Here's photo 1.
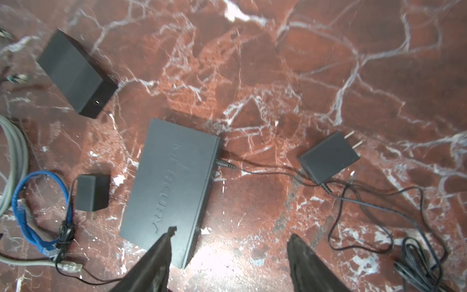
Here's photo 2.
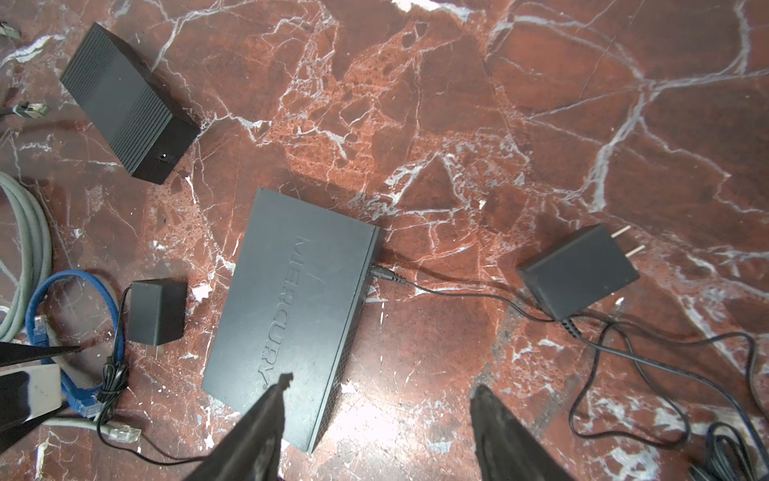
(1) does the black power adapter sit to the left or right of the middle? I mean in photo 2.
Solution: right
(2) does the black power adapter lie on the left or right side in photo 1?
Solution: right
